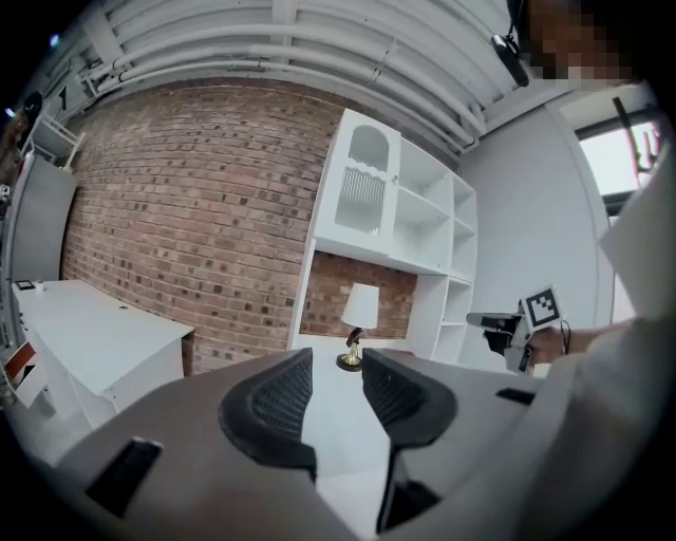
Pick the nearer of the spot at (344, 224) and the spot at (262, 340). The spot at (344, 224)
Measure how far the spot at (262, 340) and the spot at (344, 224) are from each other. Roughly 720 mm
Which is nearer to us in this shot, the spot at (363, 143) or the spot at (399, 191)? The spot at (363, 143)
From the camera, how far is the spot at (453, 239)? Roughly 979 mm
